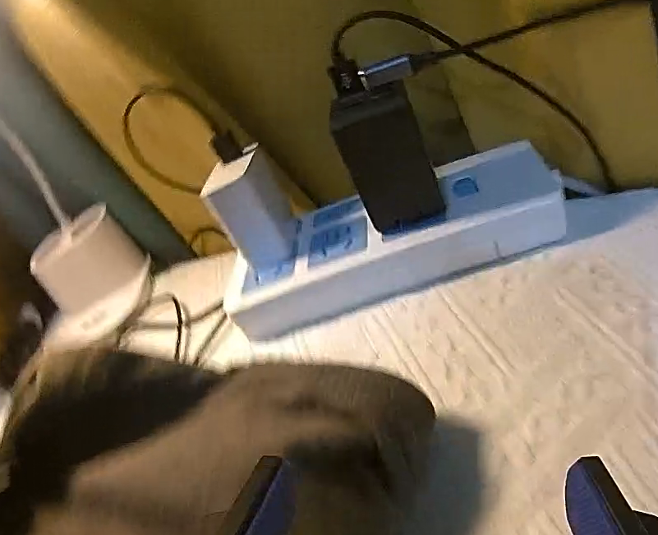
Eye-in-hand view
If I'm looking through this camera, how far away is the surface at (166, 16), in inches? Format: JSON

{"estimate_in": 9.5}

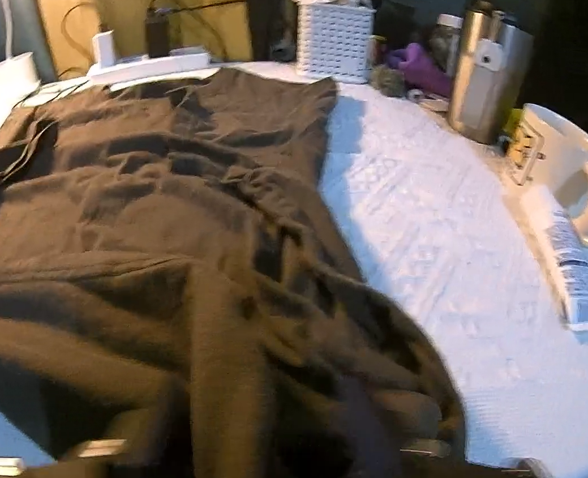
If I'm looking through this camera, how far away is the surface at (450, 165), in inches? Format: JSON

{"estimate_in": 11.8}

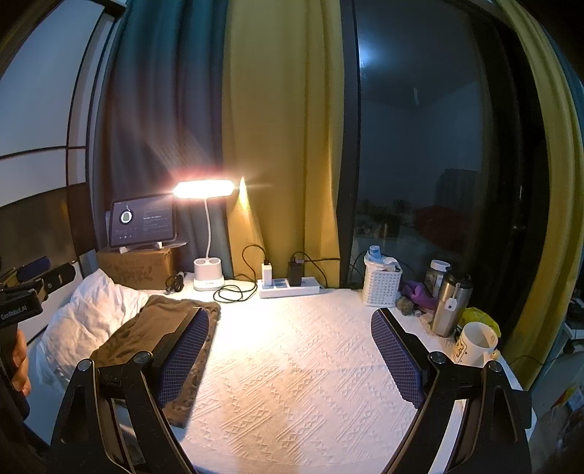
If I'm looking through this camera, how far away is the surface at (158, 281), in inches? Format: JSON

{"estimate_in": 24.5}

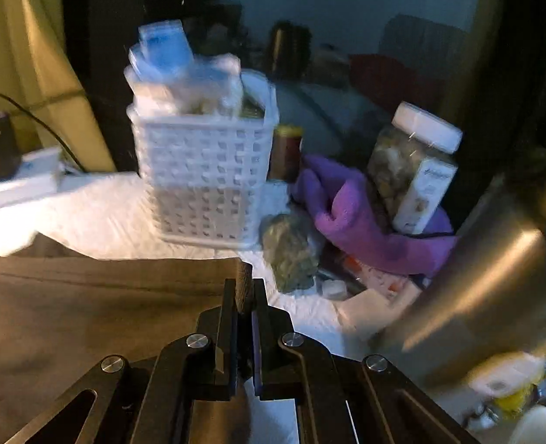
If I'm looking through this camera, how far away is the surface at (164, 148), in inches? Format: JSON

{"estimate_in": 6.2}

